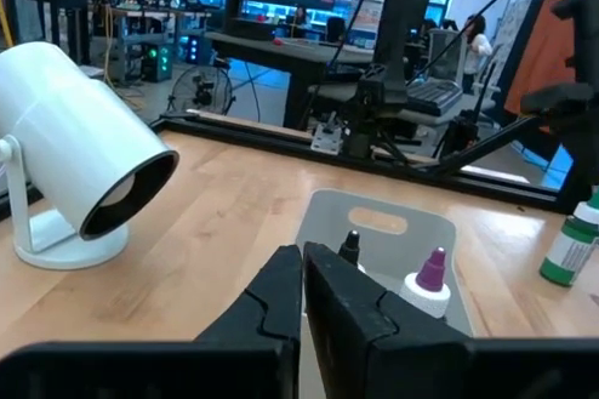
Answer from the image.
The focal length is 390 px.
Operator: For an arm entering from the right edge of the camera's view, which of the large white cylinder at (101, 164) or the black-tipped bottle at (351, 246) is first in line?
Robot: the black-tipped bottle
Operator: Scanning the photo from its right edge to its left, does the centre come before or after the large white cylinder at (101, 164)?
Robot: before
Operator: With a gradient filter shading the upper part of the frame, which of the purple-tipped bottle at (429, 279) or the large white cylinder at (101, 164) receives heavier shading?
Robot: the large white cylinder
